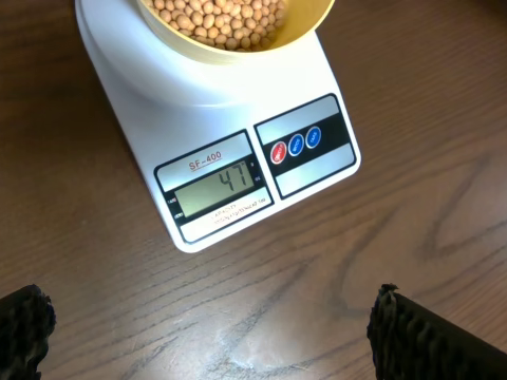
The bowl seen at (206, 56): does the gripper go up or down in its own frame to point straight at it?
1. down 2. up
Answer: 2
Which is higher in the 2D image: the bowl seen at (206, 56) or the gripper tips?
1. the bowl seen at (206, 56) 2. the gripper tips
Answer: 1
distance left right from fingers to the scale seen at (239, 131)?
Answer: 16 mm right.
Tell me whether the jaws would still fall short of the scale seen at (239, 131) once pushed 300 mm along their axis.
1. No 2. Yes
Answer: 1
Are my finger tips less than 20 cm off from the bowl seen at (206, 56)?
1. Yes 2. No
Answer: 1
